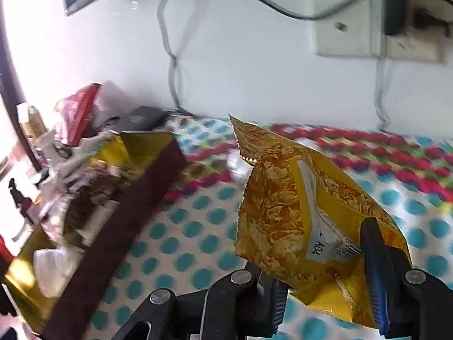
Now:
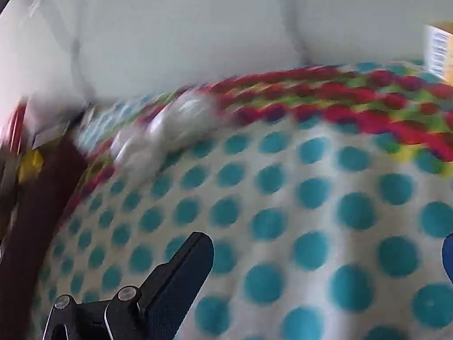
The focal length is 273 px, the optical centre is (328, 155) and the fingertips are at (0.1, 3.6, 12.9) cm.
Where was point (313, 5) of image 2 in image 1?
[397, 90]
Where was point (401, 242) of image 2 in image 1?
[439, 258]
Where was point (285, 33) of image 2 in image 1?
[373, 106]
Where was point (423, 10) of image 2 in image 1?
out of view
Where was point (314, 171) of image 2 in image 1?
[389, 212]
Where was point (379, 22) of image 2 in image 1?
[440, 110]
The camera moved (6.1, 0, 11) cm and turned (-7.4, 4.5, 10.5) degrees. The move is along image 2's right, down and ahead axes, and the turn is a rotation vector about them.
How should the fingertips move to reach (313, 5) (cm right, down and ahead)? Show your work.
Match in image 1: (397, 90)
Lens distortion: too large to triangulate
Depth by eye ≈ 25.1 cm
Right of the camera ≈ -1.5 cm
Down from the camera ≈ -15.5 cm
From the fingertips = (right, down, depth) - fingertips = (-1.5, -15.5, 25.1) - (0.1, 3.6, 12.9) = (-1.6, -19.1, 12.2) cm
Between the fingers? no
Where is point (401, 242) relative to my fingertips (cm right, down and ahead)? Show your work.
Match in image 1: (439, 258)
Lens distortion: too large to triangulate
Depth by eye ≈ 13.9 cm
Right of the camera ≈ 4.0 cm
Down from the camera ≈ 4.7 cm
From the fingertips = (right, down, depth) - fingertips = (4.0, 4.7, 13.9) - (0.1, 3.6, 12.9) = (3.9, 1.1, 1.0) cm
Between the fingers? maybe
